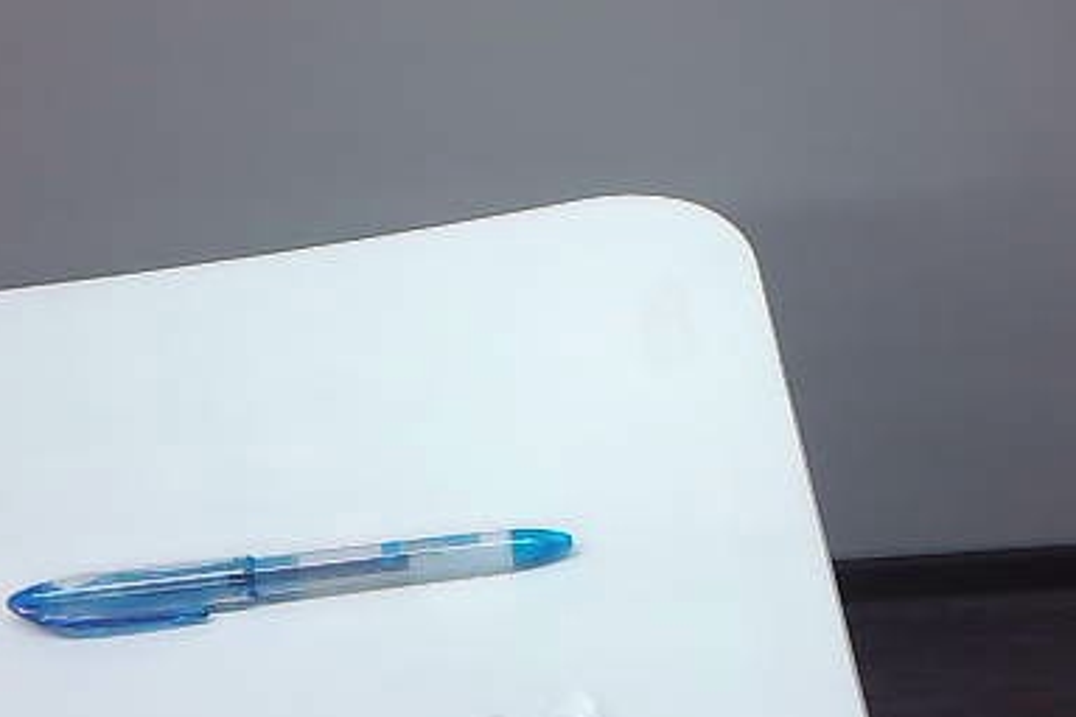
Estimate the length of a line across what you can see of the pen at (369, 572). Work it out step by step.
Real size ≈ 15.3 cm
Edges: (19, 613), (570, 549)
Size in the image = sqrt((570 - 19)^2 + (613 - 549)^2) = 555 px
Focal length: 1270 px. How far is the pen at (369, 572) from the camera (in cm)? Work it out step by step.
Distance from the camera = focal length * real size / size in the image = 1270 * 15.3 / 555 = 35.0 cm
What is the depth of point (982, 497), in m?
1.05
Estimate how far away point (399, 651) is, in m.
0.34
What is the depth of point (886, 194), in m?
0.87
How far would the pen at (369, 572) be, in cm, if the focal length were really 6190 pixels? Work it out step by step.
Distance from the camera = focal length * real size / size in the image = 6190 * 15.3 / 555 = 170.6 cm
